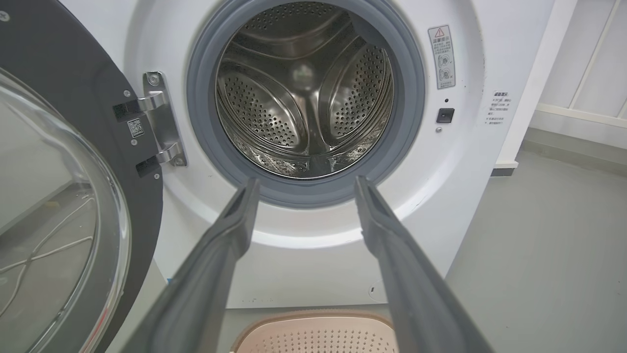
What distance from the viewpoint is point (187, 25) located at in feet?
0.961

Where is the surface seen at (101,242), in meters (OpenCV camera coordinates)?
(-0.218, 0.076, 0.244)

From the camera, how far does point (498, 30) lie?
0.931 feet

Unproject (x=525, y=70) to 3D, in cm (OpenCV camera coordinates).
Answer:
(28.5, -13.2, 30.7)

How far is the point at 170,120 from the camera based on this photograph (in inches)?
13.65

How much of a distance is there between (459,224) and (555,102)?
1.528 metres

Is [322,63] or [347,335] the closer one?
[347,335]

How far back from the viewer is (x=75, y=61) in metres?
0.222

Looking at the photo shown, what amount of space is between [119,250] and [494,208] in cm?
111.9

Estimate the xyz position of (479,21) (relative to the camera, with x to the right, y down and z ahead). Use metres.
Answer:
(0.202, -0.178, 0.279)

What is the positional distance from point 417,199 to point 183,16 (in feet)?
1.431

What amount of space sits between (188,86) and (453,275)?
771mm

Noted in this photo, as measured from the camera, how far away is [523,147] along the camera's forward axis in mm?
1336

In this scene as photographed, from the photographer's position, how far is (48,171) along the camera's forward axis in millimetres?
202

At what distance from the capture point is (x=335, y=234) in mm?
465

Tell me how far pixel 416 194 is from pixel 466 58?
22.1 cm

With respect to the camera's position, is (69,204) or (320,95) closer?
(69,204)

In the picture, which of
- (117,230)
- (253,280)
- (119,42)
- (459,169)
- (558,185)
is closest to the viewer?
(117,230)

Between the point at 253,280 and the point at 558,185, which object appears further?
the point at 558,185

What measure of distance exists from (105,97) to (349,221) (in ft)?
1.308

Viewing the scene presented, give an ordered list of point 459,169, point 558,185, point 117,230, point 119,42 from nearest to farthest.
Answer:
point 117,230, point 119,42, point 459,169, point 558,185

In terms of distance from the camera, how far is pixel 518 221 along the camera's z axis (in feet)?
2.760

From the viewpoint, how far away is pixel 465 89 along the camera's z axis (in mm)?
337
